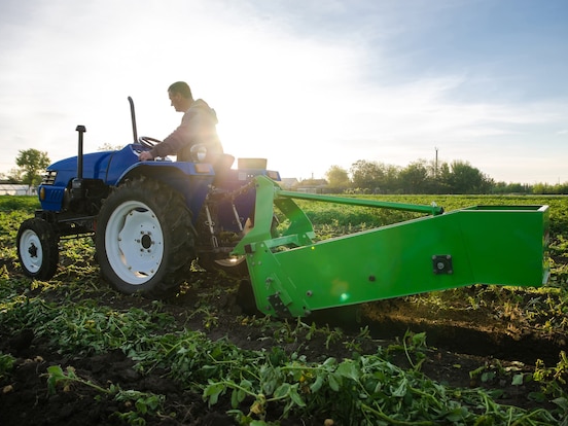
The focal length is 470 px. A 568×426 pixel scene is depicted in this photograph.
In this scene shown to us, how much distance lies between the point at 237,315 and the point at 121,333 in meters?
0.99

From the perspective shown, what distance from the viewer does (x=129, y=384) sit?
2467 mm

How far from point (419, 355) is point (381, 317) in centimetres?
92

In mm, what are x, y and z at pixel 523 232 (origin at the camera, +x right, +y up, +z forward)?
(1263, -101, 2465)

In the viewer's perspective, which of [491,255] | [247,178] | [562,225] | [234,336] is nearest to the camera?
[491,255]

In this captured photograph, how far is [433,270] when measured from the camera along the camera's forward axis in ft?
8.93

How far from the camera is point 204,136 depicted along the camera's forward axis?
4.43 m

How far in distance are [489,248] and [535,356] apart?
3.87 ft

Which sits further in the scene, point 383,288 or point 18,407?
point 383,288

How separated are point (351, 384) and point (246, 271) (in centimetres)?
300

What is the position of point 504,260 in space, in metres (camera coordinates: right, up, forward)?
(1.19, -0.26, 2.51)

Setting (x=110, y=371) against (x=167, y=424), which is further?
(x=110, y=371)

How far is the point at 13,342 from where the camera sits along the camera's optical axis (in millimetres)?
3057

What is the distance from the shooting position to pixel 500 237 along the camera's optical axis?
2517 mm

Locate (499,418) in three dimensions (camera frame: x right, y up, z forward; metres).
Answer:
(0.96, -0.91, 2.08)

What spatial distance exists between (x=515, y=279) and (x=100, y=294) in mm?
3790

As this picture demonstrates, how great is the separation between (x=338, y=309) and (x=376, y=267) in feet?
3.04

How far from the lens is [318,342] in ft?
10.3

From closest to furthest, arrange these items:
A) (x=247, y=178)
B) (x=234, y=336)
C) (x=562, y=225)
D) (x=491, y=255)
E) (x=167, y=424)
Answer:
(x=167, y=424) < (x=491, y=255) < (x=234, y=336) < (x=247, y=178) < (x=562, y=225)

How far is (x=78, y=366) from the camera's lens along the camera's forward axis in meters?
2.76

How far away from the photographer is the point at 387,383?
2.20 meters

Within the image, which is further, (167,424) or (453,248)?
(453,248)

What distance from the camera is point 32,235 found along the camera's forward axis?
549 cm
